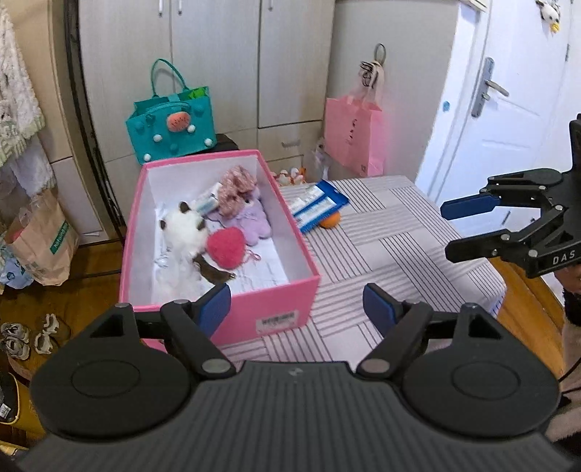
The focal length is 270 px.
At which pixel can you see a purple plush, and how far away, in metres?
(251, 222), 0.439 metres

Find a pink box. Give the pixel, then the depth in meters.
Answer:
[276, 291], 0.256 meters

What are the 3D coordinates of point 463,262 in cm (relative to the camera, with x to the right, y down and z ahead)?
(33.2, 7.5, 45.4)

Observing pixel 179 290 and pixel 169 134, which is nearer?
pixel 179 290

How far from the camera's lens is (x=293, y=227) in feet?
1.092

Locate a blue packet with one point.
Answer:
(318, 207)

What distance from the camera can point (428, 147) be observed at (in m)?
0.767

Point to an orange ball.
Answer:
(330,220)

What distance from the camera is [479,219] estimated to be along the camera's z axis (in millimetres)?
1186

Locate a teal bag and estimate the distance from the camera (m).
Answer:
(171,125), 0.778 m

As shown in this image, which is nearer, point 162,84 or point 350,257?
point 350,257

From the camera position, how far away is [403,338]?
0.237 feet

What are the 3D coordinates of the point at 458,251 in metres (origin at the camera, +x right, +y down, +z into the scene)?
(0.122, 0.020, 0.175)

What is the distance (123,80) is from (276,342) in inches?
40.21

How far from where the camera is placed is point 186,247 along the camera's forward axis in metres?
0.371

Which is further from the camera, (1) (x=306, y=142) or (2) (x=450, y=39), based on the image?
(1) (x=306, y=142)

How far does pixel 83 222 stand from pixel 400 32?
166.3cm

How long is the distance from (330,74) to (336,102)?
0.271m

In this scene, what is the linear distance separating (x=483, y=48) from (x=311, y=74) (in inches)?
30.66

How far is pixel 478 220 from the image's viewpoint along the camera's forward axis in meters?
1.183

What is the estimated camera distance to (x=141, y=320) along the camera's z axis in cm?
8.5

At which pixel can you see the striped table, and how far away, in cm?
(381, 247), 47.0 cm

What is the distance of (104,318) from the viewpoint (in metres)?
0.075
